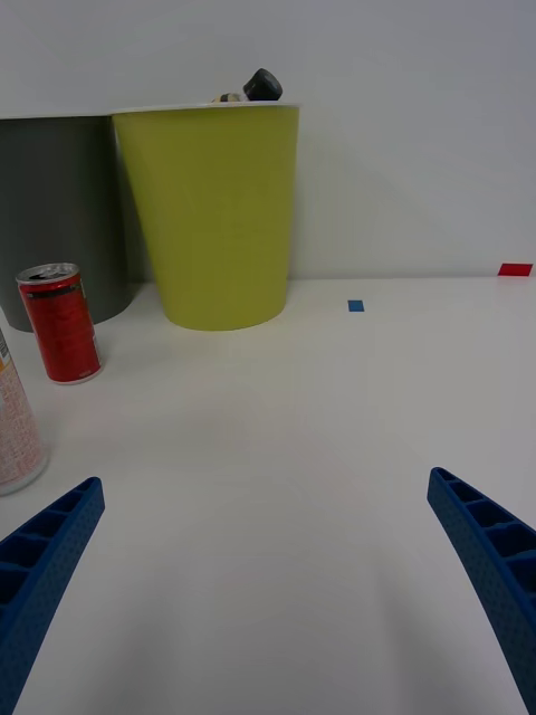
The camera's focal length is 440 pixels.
**Question:** Estimate how far from the lens the gray bin at column 56, row 212 is. Roughly is fine.
**Answer:** 456 millimeters.

**Question:** What's the length of the vector from the black cap at column 262, row 84 to the light green bin at column 212, row 212? Roughly is fine.
**Answer:** 123 millimeters.

**Question:** Tell me how far into the scene the red can at column 58, row 323 sits, measured from the camera. Roughly is fine.
**Answer:** 390 millimeters.

**Question:** Is it the case that the spot at column 469, row 329 is closer to the camera than the black cap at column 262, row 84? Return a boolean.
**Answer:** False

**Question:** The spot at column 467, row 613 from the spot at column 363, row 324, distance? Roughly is fine.
**Answer:** 341 millimeters.

